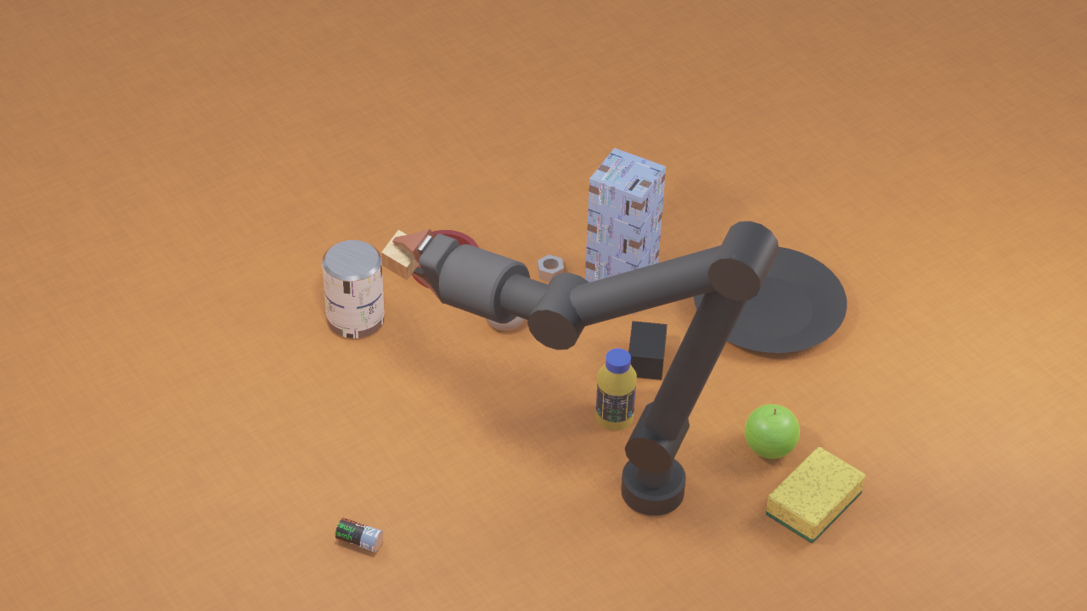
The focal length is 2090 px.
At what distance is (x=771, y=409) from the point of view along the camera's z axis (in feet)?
8.199

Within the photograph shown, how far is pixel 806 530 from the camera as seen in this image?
2.423 metres

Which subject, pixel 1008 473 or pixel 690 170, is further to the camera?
pixel 690 170

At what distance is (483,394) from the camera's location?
259.0 cm

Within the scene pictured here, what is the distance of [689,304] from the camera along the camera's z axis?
271.1 cm

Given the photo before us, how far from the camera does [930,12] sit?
3.172 m

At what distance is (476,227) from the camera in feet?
9.214

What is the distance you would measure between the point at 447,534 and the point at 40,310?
64.5 centimetres

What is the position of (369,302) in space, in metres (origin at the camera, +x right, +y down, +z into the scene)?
(-0.218, -0.004, 2.614)

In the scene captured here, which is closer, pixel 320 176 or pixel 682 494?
pixel 682 494

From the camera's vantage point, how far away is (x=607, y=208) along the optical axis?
2.594m

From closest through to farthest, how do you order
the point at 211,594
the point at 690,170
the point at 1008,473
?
the point at 211,594 → the point at 1008,473 → the point at 690,170

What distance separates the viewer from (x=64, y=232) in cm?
278.4

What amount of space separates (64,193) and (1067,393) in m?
1.353

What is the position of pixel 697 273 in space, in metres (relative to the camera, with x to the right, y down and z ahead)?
(0.160, -0.033, 2.169)

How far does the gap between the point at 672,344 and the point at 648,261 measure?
110mm

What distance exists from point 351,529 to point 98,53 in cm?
101.0
